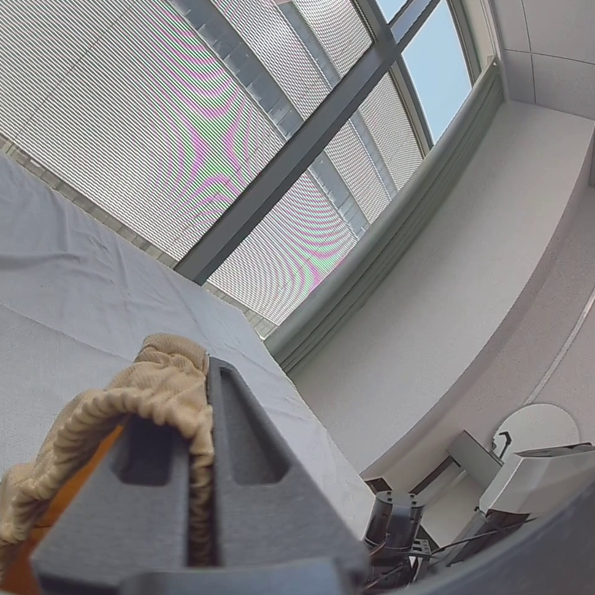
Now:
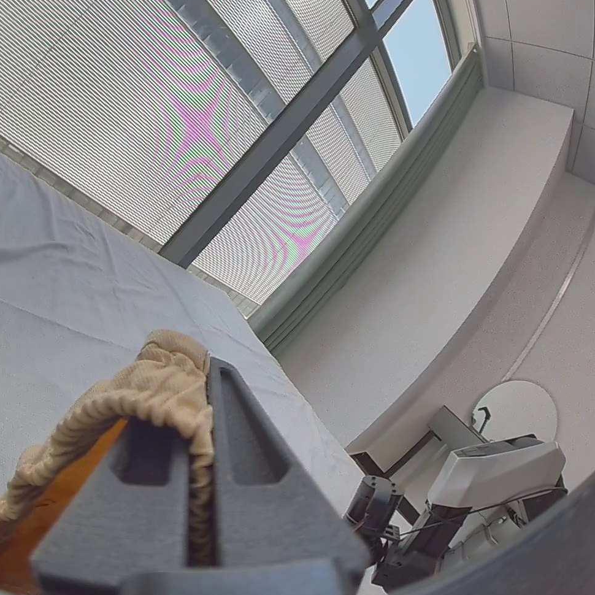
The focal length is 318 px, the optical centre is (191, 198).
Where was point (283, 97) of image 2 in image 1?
[302, 114]
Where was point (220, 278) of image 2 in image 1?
[237, 297]
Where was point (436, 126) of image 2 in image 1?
[457, 143]
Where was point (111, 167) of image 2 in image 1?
[129, 182]
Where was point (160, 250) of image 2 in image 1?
[175, 266]
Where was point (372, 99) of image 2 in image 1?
[392, 115]
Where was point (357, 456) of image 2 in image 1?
[372, 482]
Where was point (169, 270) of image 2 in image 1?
[184, 286]
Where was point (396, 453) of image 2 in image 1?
[414, 479]
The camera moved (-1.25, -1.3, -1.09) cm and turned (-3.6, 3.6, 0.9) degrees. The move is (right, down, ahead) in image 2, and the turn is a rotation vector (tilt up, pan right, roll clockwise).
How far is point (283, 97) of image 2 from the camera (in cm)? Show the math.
In image 1: (302, 114)
Lens distortion: small
With the camera's turn undone = (302, 114) rotated by (3.6, -3.6, -0.9) degrees = (280, 93)
Parallax in y = 93 − 97 = -4 px, too small to triangulate
Depth by eye ≈ 152.6 cm
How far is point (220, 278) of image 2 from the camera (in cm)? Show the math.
In image 1: (237, 297)
Lens distortion: small
With the camera's turn undone = (237, 297) rotated by (3.6, -3.6, -0.9) degrees = (217, 274)
Parallax in y = 274 − 278 = -4 px, too small to triangulate
Depth by eye ≈ 168.0 cm
